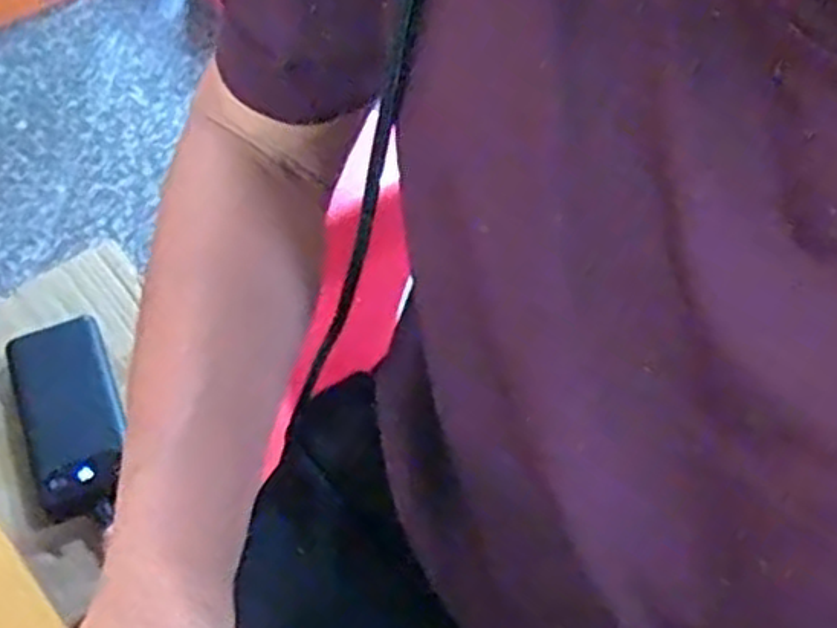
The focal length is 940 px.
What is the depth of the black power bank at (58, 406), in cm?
72.2
